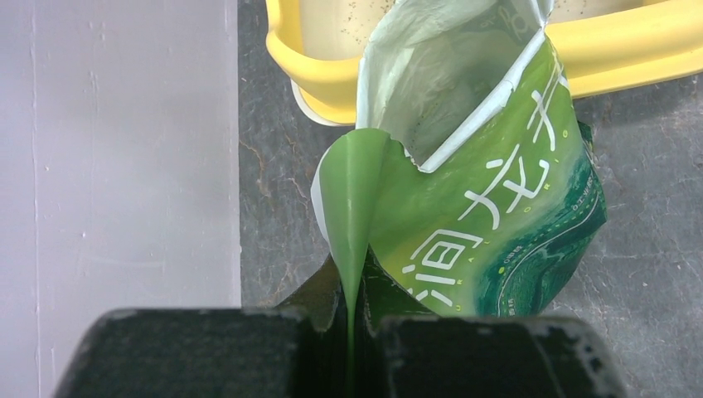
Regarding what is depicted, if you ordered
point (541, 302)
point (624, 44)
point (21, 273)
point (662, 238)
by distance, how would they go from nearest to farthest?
1. point (624, 44)
2. point (541, 302)
3. point (662, 238)
4. point (21, 273)

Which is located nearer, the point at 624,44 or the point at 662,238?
the point at 624,44

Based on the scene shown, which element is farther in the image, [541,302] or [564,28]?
[541,302]

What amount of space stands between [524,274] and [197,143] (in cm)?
44.8

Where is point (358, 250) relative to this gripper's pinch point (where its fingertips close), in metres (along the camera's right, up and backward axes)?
(0.002, 0.005, 0.053)

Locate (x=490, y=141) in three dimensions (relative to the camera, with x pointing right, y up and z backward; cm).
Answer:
(5.3, 2.3, -14.3)

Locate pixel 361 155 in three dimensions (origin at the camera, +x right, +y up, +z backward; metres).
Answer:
(0.001, 0.013, -0.107)

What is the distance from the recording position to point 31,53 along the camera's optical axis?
0.354 m

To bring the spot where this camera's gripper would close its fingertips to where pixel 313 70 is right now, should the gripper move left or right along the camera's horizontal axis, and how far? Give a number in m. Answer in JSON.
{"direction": "left", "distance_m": 0.031}

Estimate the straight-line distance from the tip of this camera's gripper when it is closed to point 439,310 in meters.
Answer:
0.068

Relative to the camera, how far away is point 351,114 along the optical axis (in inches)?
12.58

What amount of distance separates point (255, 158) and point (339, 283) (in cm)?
45.8

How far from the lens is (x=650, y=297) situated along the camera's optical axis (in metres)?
0.285

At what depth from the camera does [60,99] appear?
37.3 cm

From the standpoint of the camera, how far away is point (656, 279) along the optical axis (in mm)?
283

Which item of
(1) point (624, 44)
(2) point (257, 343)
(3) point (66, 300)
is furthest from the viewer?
(3) point (66, 300)

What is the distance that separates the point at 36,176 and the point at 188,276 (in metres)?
0.208

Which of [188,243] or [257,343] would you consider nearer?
[257,343]

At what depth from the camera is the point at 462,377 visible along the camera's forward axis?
0.030 m

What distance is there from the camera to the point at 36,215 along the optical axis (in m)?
0.358

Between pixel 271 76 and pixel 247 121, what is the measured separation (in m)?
0.076

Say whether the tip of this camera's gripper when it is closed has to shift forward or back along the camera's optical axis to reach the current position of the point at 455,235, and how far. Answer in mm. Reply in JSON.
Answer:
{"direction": "forward", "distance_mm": 20}

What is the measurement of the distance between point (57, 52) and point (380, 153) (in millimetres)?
434

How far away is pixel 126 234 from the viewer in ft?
1.399

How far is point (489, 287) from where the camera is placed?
20.9cm

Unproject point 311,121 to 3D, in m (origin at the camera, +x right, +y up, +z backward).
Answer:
(-0.060, 0.102, -0.467)

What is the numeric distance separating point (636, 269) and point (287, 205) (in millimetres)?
385
